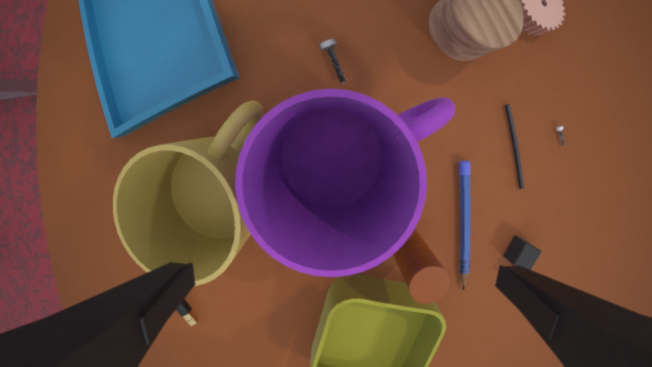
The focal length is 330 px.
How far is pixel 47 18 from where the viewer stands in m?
0.217

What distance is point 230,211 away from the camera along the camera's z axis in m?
0.245

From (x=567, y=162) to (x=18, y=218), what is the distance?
1738 mm

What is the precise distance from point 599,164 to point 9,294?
217.2cm

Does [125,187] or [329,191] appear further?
[329,191]

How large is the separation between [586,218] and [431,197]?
0.564ft

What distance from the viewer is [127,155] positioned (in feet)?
0.795

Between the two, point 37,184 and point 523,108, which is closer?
point 523,108

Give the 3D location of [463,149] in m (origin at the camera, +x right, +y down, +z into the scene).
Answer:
(0.106, -0.026, 0.237)

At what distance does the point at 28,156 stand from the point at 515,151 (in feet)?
4.989

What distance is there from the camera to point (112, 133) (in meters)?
0.222

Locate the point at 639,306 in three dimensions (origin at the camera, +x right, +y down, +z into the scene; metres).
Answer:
(0.413, 0.162, 0.267)

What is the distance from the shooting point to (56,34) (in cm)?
22.0

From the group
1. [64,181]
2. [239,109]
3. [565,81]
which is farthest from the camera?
[64,181]

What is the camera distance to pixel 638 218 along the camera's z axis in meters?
0.245

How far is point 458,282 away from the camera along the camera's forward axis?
0.258 m

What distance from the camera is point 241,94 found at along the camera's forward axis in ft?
0.761
